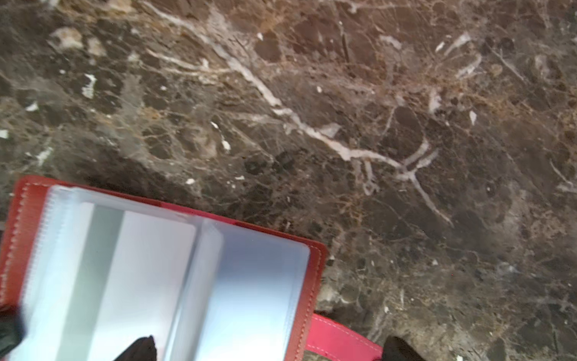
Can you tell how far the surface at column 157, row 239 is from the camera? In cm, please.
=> roughly 12.7 centimeters
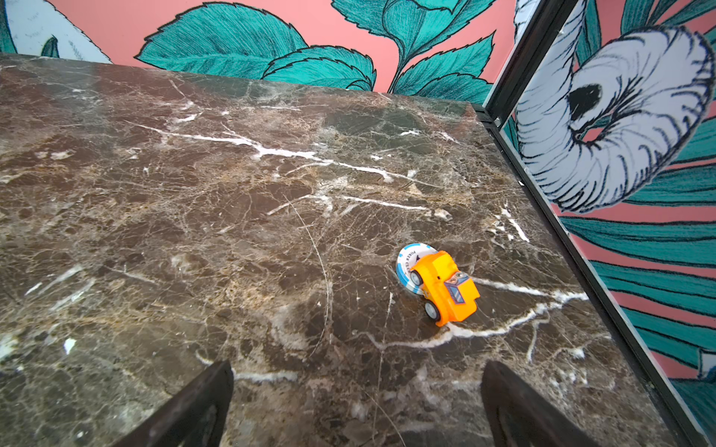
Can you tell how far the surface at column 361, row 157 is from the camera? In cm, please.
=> roughly 27.6 centimeters
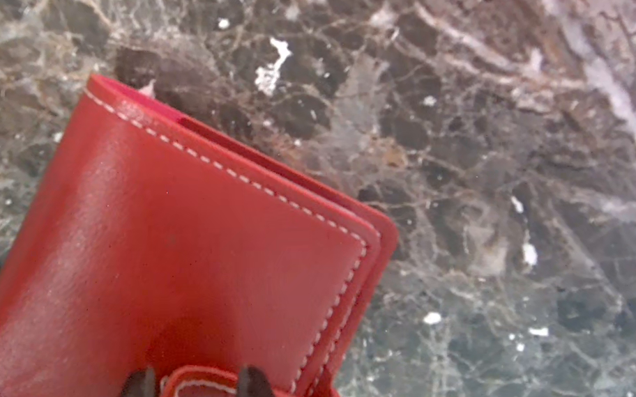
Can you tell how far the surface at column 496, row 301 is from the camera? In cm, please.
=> roughly 14.2 centimeters
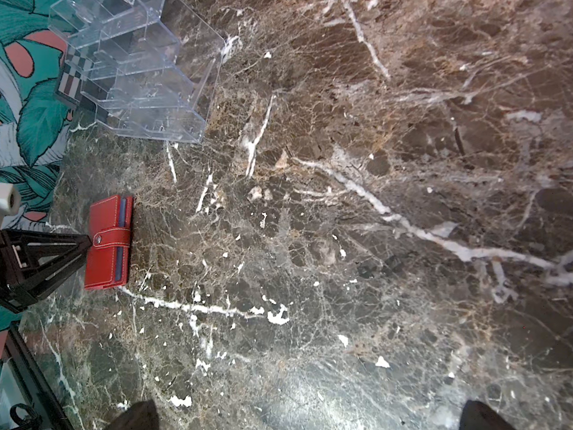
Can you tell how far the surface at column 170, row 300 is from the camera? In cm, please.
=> roughly 31.6 centimeters
